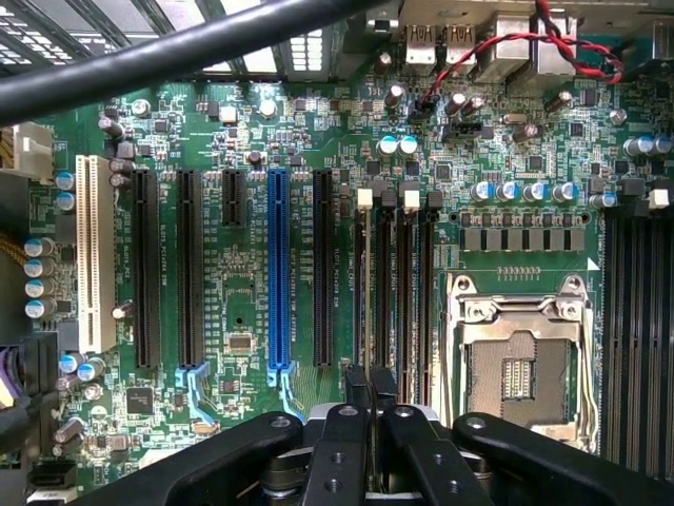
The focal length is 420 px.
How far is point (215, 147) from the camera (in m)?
0.194
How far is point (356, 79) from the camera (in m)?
0.196
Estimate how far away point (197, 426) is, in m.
0.198
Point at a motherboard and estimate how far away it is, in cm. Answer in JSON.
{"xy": [244, 241], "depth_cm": 19.6}
